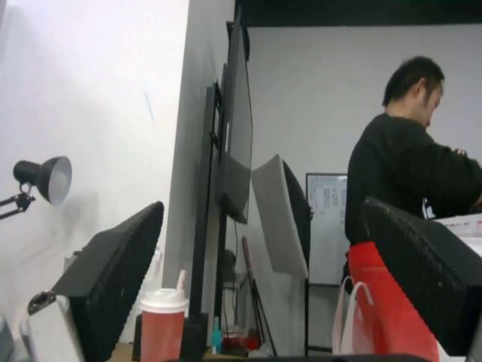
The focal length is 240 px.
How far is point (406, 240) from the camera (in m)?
0.095
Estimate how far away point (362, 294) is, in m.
0.339
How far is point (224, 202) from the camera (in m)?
0.917
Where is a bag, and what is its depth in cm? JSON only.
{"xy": [387, 301], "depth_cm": 29.7}
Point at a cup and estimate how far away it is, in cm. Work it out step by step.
Position in the image: (161, 327)
Opposite edges: (141, 316), (184, 316)
Span in pixels = 184 - 141 = 43 px
Actual span ≈ 7.7 cm
Distance from the camera = focal length · actual span / span in pixels = 240 · 7.7 / 43 = 43.0 cm
